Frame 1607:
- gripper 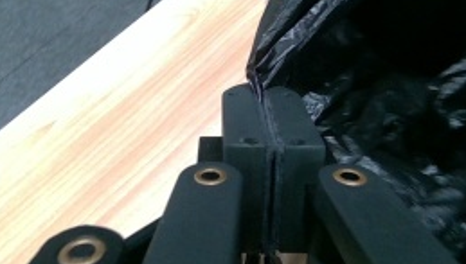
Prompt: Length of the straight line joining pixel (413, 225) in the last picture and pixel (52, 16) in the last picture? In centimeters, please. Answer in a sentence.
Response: The distance from pixel (413, 225) in the last picture to pixel (52, 16) in the last picture is 147.7 cm.

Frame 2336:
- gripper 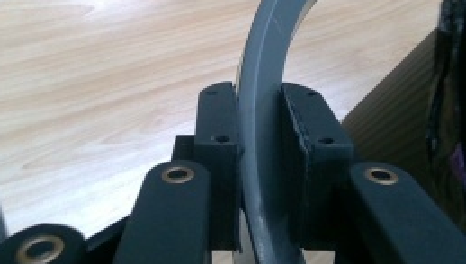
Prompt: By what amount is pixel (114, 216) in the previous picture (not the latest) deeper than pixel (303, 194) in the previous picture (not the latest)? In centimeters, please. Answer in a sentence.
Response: Along the optical axis, pixel (114, 216) in the previous picture (not the latest) is offset behind pixel (303, 194) in the previous picture (not the latest) by 30.1 cm.

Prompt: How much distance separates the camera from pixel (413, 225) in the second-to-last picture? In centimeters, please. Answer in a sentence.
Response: Measured from the camera, pixel (413, 225) in the second-to-last picture is 6.5 cm away.

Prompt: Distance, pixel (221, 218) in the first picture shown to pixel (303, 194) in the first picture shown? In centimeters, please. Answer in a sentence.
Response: The distance separating pixel (221, 218) in the first picture shown and pixel (303, 194) in the first picture shown is roughly 2.8 cm.

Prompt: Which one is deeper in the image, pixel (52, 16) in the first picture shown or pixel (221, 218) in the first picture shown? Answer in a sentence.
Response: When pixel (221, 218) in the first picture shown and pixel (52, 16) in the first picture shown are compared by camera distance, the farther is pixel (52, 16) in the first picture shown.

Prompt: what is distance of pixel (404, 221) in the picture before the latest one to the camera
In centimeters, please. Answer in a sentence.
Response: Measured from the camera, pixel (404, 221) in the picture before the latest one is 6.6 cm away.

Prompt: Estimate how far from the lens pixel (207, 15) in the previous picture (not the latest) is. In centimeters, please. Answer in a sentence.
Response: Along the camera's viewing axis, pixel (207, 15) in the previous picture (not the latest) is 48.4 cm out.

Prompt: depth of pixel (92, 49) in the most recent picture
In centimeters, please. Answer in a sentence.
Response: The range from the camera to pixel (92, 49) in the most recent picture is 43.3 cm.

